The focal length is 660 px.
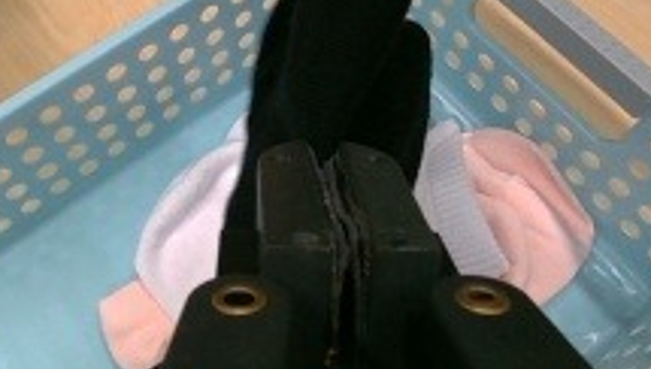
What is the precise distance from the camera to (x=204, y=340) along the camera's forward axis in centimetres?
6.5

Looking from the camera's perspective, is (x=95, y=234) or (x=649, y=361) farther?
(x=95, y=234)

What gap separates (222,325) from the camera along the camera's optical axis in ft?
0.22

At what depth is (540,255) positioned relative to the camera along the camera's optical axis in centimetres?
28.4

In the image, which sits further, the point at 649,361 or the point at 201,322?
the point at 649,361

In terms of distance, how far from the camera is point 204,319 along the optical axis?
0.225 ft

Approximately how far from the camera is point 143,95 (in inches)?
10.69

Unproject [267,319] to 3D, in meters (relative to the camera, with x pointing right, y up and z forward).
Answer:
(-0.006, -0.014, 0.069)

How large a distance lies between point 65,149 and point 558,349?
0.24 m

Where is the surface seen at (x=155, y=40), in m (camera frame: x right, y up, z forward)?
(-0.067, 0.057, 0.251)

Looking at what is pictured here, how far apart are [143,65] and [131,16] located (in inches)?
4.04

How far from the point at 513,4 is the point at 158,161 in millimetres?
170

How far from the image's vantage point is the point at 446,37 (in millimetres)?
303

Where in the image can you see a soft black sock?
(334,55)

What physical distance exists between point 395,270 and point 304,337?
0.01 metres

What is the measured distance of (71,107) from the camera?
24.6cm

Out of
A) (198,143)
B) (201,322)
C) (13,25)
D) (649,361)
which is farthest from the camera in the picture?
(13,25)

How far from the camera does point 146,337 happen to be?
0.27m
